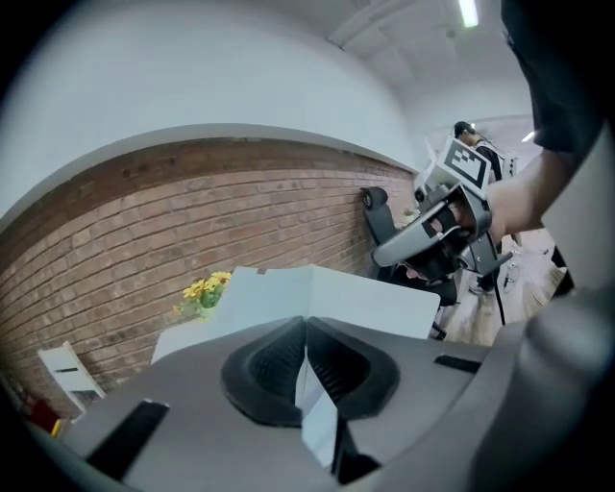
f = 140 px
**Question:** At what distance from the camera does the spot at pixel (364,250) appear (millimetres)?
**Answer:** I'd estimate 1133 mm.

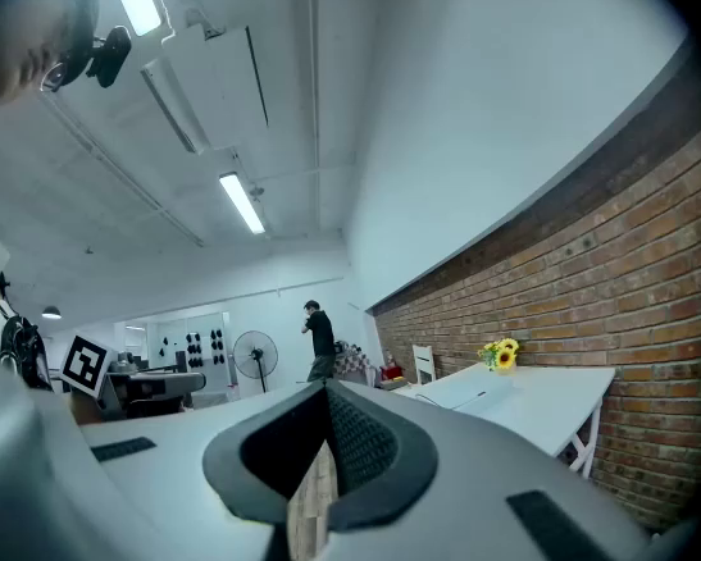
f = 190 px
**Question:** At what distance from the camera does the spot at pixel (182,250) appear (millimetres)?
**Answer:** I'd estimate 3260 mm.

